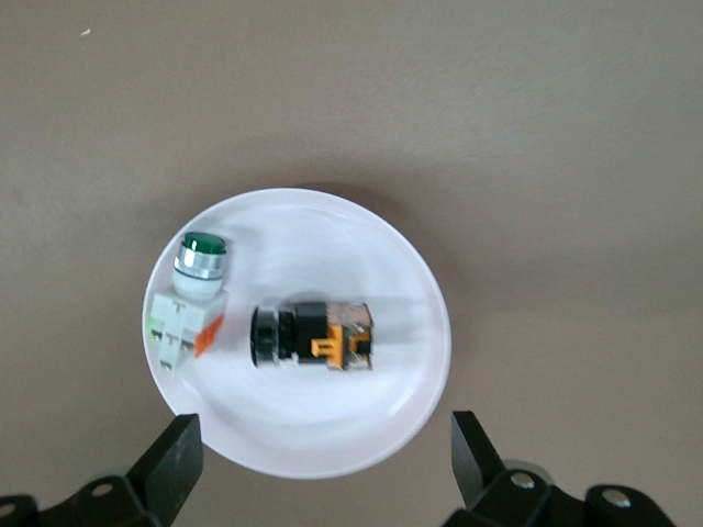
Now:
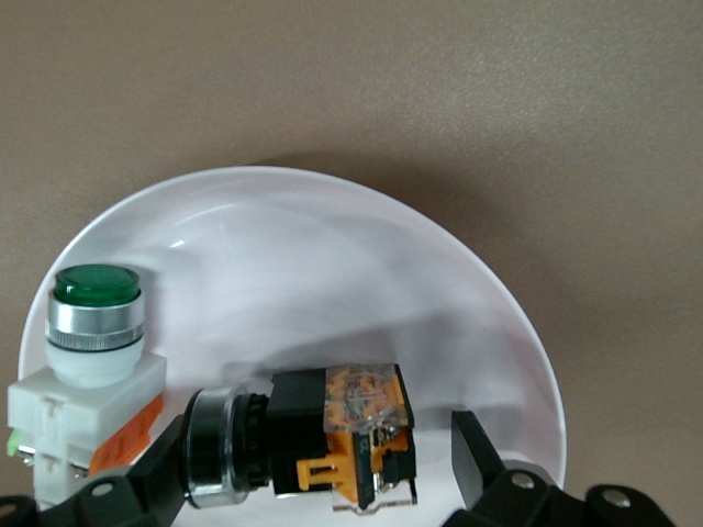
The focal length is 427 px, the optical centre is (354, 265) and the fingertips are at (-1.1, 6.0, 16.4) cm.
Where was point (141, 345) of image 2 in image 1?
[221, 281]
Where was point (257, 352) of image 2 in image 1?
[285, 292]
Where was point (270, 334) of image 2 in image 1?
[294, 281]
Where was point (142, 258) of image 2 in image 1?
[225, 232]
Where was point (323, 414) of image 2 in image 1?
[326, 319]
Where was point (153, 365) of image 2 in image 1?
[223, 294]
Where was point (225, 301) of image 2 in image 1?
[270, 260]
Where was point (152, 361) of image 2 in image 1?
[222, 292]
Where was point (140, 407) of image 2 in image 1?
[213, 319]
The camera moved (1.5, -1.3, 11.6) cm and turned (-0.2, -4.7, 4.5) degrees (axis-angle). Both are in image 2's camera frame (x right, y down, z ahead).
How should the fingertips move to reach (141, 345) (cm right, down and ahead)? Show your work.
Same point in image 1: (221, 281)
Lens distortion: small
Corrected for the turn = (221, 281) rotated by (0.2, 4.7, -4.5) degrees = (260, 288)
Parallax in x = 260 - 141 = 119 px
Pixels from centre = 260 - 354 = -94 px
Depth = (focal length * move right - pixels from centre * move ahead) / parallax = (427 * 1.5 - (-94) * 11.6) / 119 = (640.5 - (-1090.4)) / 119 = 1730.9 / 119 = 14.5 cm
Right of the camera = (x - centre x) * depth / focal length = (141 - 354) * 14.5 / 427 = -7.2 cm
Down from the camera = (y - centre y) * depth / focal length = (345 - 265) * 14.5 / 427 = 2.7 cm
From the fingertips = (right, down, depth) - fingertips = (-7.2, 2.7, 14.5) - (-1.1, 6.0, 16.4) = (-6.1, -3.3, -1.9) cm
Between the fingers? no
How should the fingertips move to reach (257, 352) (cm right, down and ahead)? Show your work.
Same point in image 1: (285, 292)
Lens distortion: small
Corrected for the turn = (285, 292) rotated by (0.2, 4.7, -4.5) degrees = (323, 294)
Parallax in x = 323 - 257 = 66 px
Pixels from centre = 323 - 354 = -31 px
Depth = (focal length * move right - pixels from centre * move ahead) / parallax = (427 * 1.5 - (-31) * 11.6) / 66 = (640.5 - (-359.6)) / 66 = 1000.1 / 66 = 15.2 cm
Right of the camera = (x - centre x) * depth / focal length = (257 - 354) * 15.2 / 427 = -3.5 cm
Down from the camera = (y - centre y) * depth / focal length = (352 - 265) * 15.2 / 427 = 3.1 cm
From the fingertips = (right, down, depth) - fingertips = (-3.5, 3.1, 15.2) - (-1.1, 6.0, 16.4) = (-2.4, -2.9, -1.2) cm
Between the fingers? no
